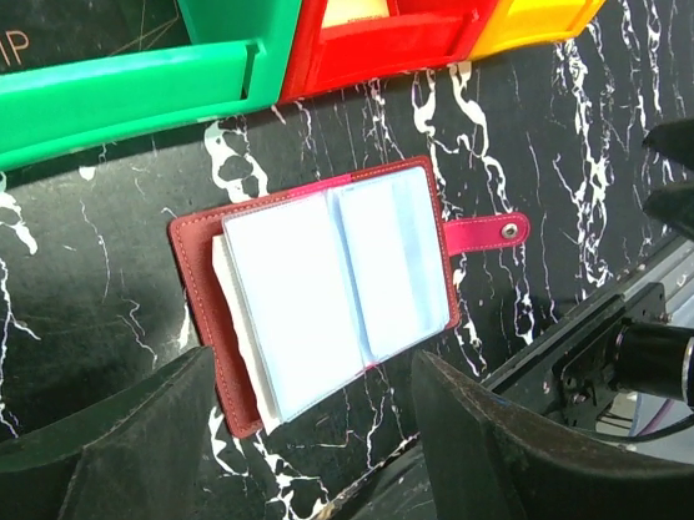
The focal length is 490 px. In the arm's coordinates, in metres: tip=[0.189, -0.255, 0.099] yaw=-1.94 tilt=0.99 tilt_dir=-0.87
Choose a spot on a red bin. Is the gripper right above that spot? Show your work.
Red bin: pixel (425, 34)
Where the gripper would land: (204, 336)
Error right in the picture: about 0.086 m
Error up in the picture: about 0.137 m
Picture right, in the arm's axes = (cos(yaw), sin(yaw)) = (cos(-1.94), sin(-1.94)) = (-0.361, -0.933)
Picture up, in the arm's axes = (-sin(yaw), cos(yaw)) = (0.933, -0.361)
Move = error right * picture right + error up * picture up = 0.086 * (-0.361, -0.933) + 0.137 * (0.933, -0.361) = (0.097, -0.130) m
Goal = tip + move = (0.189, -0.255) + (0.097, -0.130) = (0.286, -0.385) m
Length of the move = sqrt(0.097^2 + (-0.130)^2) = 0.162 m
Lined up (within 0.02 m)? 0.162 >= 0.02, so no
